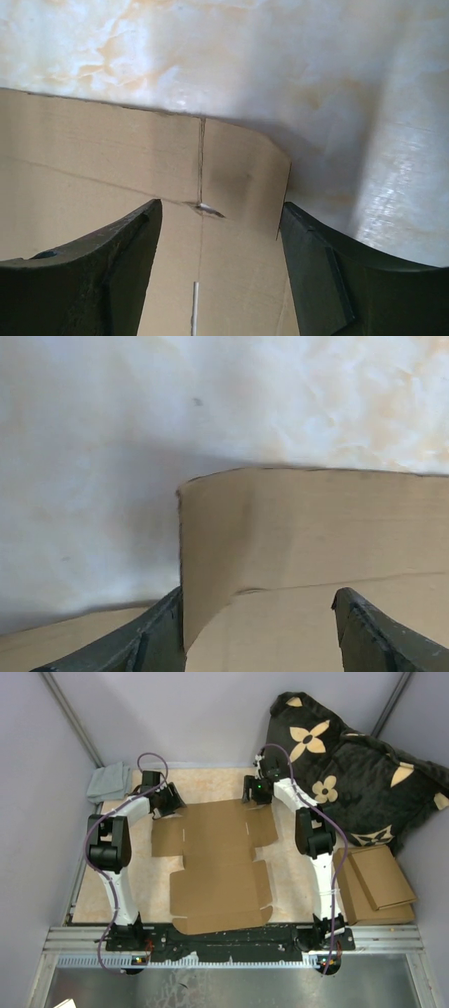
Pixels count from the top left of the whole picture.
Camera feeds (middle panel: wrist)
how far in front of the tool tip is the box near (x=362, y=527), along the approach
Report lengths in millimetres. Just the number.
63
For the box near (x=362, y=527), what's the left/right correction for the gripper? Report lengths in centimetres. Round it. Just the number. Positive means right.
5
